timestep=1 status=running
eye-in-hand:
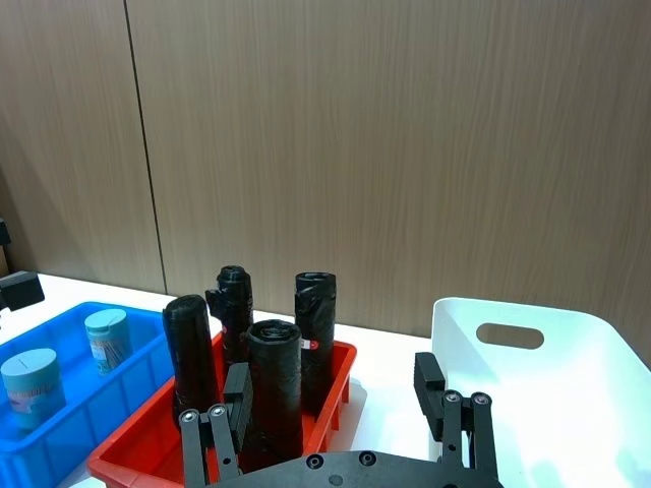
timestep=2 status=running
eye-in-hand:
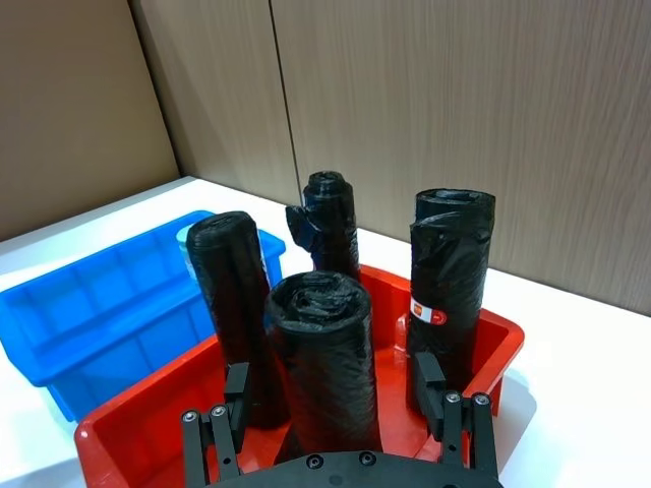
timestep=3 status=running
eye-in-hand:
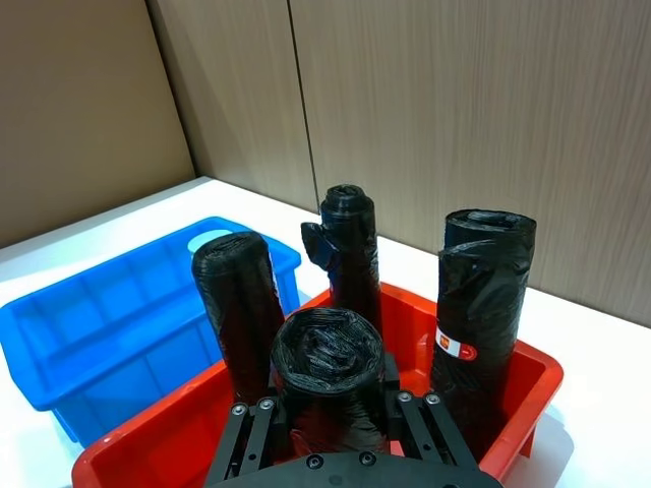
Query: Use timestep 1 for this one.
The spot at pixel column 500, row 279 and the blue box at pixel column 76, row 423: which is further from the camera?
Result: spot at pixel column 500, row 279
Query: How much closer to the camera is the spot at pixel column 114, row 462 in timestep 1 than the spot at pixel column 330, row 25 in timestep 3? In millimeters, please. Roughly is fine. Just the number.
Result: 124
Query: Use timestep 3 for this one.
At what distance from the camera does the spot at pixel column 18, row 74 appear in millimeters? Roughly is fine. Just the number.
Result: 629
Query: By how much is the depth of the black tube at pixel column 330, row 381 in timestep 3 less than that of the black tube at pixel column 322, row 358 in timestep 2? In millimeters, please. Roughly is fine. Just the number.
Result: 31
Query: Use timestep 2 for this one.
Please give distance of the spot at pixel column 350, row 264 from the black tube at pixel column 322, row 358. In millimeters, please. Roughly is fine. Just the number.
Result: 161
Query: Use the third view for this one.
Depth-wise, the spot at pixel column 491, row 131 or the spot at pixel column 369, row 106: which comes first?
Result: spot at pixel column 491, row 131
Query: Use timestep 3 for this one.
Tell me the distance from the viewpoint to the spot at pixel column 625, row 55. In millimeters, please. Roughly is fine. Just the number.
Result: 282
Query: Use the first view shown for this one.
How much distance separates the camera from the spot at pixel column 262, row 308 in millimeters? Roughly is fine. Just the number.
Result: 704
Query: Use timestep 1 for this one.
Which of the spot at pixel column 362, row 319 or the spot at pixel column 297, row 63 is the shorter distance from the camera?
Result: spot at pixel column 297, row 63
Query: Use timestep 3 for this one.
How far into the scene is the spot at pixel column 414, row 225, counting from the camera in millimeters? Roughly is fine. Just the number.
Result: 498
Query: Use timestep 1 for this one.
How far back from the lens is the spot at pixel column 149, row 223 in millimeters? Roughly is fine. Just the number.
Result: 715
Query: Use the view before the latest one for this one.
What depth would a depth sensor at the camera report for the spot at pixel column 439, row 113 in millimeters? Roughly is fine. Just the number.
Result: 418
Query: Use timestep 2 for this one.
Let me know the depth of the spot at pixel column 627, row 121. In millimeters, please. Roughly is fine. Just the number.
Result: 309
